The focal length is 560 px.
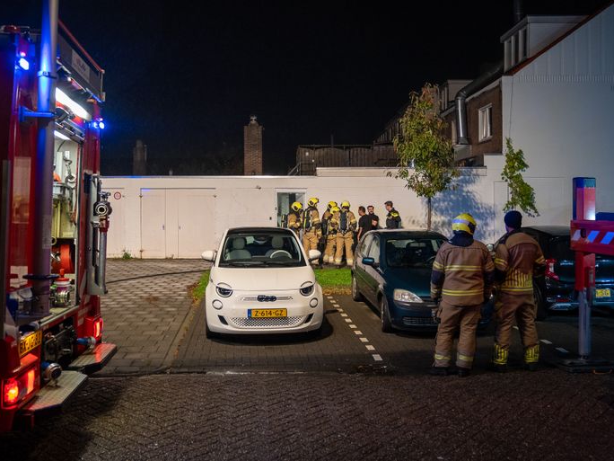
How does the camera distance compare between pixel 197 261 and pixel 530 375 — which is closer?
pixel 530 375

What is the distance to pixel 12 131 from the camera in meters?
3.52

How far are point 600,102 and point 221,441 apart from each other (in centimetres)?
2135

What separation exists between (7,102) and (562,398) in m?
5.62

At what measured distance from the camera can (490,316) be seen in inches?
354

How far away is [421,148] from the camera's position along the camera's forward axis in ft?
52.5

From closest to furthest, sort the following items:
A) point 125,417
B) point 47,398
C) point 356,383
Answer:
point 47,398 < point 125,417 < point 356,383

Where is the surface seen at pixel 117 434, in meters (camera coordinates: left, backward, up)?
(1.60, -4.67, -1.72)

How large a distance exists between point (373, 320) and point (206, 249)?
1187 cm

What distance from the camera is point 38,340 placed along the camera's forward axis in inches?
162

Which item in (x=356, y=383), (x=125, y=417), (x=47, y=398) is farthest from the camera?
(x=356, y=383)

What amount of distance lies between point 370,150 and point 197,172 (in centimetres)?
1156

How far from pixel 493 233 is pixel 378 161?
7.25m

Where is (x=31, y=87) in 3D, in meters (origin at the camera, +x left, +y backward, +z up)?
(1.89, -3.78, 0.98)

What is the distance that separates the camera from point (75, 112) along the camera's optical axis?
511 cm

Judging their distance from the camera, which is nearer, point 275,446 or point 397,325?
point 275,446

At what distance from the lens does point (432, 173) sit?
1633cm

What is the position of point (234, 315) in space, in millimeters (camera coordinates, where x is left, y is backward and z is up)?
(1015, -7798, -1197)

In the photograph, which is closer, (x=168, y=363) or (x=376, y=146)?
(x=168, y=363)

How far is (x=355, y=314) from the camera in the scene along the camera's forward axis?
10533 millimetres

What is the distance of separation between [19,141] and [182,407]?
9.77 ft

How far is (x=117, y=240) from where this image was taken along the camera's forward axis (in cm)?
2031

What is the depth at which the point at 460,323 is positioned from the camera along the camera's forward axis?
6494mm
